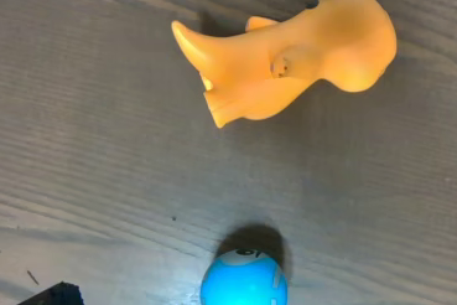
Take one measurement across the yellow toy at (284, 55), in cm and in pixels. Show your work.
Actual size ~ 13.1 cm
Edges: (199, 74), (394, 33)
Size in pixels = sqrt((394 - 199)**2 + (74 - 33)**2) = 199 px
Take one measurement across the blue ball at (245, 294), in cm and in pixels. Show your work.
Actual size ~ 5.6 cm
Edges: (201, 294), (286, 294)
Size in pixels = 286 - 201 = 85 px
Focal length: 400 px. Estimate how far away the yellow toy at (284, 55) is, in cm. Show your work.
Distance = focal length * actual size / size in pixels = 400 * 13.1 / 199 = 26.3 cm
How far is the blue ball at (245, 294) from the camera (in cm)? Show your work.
Distance = focal length * actual size / size in pixels = 400 * 5.6 / 85 = 26.4 cm
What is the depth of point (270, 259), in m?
0.274
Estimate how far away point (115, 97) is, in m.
0.312
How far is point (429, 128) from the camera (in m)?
0.315
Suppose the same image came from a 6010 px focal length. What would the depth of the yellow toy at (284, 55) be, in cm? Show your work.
Distance = focal length * actual size / size in pixels = 6010 * 13.1 / 199 = 395.6 cm
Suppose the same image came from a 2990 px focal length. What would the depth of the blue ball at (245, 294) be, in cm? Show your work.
Distance = focal length * actual size / size in pixels = 2990 * 5.6 / 85 = 197.0 cm
